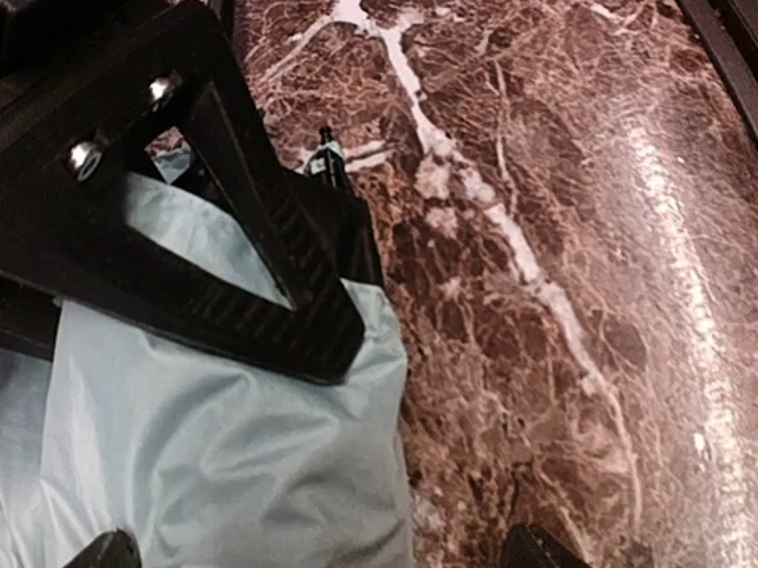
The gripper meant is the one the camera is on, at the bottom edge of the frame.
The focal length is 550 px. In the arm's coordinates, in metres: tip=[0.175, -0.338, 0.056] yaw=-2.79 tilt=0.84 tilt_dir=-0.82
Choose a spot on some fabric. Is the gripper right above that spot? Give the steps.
Fabric: at (213, 495)
Going straight down, the gripper lands at: (324, 562)
Offset right in the picture ≈ -0.014 m
Offset up in the picture ≈ 0.014 m
Picture right, in the arm's axes = (cos(yaw), sin(yaw)) = (cos(-2.79), sin(-2.79)) = (-0.939, -0.344)
Picture up, in the arm's axes = (-sin(yaw), cos(yaw)) = (0.344, -0.939)
Move = offset right × picture right + offset up × picture up = -0.014 × (-0.939, -0.344) + 0.014 × (0.344, -0.939) = (0.018, -0.008) m
New position = tip + move = (0.175, -0.338) + (0.018, -0.008) = (0.193, -0.346) m
Length of the move = √(0.018² + (-0.008)²) = 0.01970 m
Lined up (within 0.02 m)? 0.01970 < 0.02, so yes
